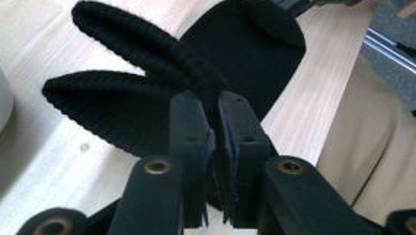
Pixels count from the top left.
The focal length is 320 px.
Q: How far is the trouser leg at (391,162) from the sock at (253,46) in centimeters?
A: ~21.6 cm
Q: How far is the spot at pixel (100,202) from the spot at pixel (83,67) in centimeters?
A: ~9.6 cm
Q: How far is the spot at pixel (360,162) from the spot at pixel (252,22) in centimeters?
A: ~21.0 cm
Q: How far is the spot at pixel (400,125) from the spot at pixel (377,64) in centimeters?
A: ~94.2 cm
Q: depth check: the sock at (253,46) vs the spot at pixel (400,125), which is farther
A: the spot at pixel (400,125)
